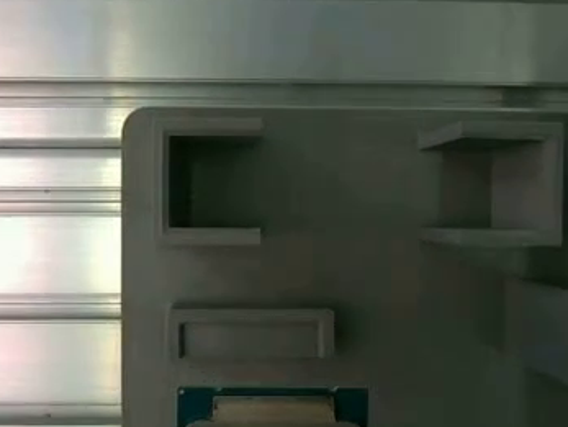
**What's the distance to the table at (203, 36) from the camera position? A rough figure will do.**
~0.24 m

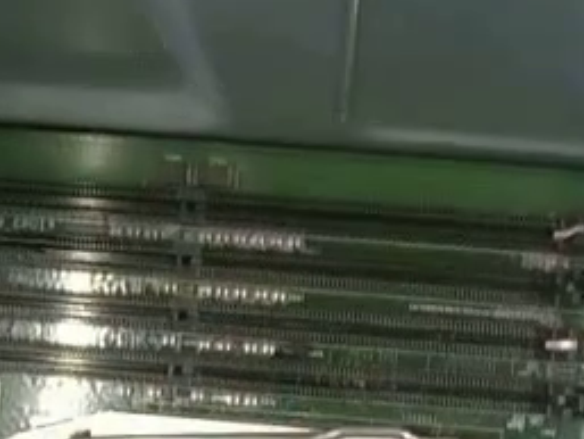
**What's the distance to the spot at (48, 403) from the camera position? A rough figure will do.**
~0.17 m

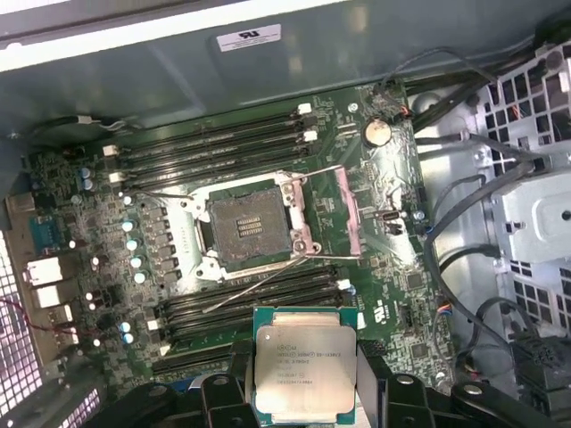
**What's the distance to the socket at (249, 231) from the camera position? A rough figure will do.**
~0.28 m

